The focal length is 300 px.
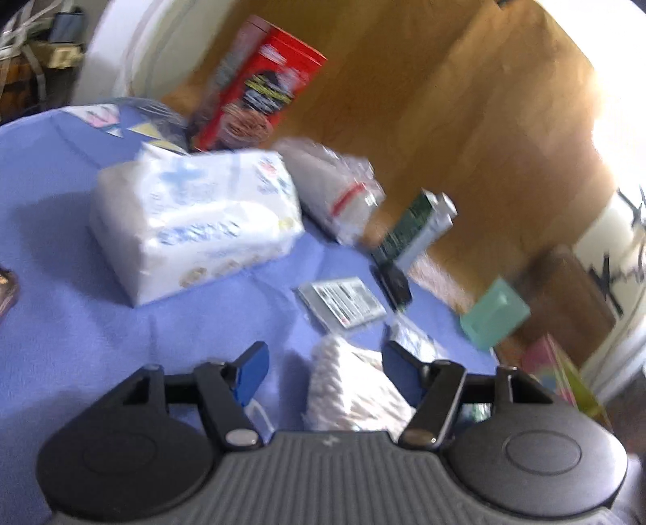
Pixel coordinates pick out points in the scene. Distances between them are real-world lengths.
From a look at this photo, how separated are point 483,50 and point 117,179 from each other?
49.8cm

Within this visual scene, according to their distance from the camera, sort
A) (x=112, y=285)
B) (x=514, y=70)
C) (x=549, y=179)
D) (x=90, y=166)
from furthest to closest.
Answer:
(x=549, y=179) > (x=514, y=70) > (x=90, y=166) > (x=112, y=285)

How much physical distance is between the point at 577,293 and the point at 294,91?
2.019 ft

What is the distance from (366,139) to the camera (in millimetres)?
425

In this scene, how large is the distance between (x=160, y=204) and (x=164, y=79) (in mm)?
458

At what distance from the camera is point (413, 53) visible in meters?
0.345

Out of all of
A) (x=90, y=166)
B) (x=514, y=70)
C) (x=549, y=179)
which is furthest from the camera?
(x=549, y=179)

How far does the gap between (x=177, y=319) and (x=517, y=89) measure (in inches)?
20.92

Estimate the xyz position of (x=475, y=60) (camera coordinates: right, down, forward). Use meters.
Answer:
(0.221, -0.331, 0.331)

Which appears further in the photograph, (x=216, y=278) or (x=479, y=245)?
(x=479, y=245)

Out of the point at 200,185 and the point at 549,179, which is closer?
the point at 200,185

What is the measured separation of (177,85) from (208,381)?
0.523 m

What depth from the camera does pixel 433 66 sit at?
1.149 ft

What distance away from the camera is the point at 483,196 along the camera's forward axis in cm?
43.7

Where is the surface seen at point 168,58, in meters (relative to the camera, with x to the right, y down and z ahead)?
(-0.289, -0.389, 0.368)

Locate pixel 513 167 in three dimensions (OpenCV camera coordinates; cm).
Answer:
(29.8, -17.9, 40.2)

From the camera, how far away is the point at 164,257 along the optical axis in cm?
13.2

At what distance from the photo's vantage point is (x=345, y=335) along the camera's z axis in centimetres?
23.3

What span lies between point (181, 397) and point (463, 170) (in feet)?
1.557

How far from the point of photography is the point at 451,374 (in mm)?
89

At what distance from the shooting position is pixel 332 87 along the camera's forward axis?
39.1 cm

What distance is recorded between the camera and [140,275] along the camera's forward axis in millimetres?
128

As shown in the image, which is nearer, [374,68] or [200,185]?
[200,185]
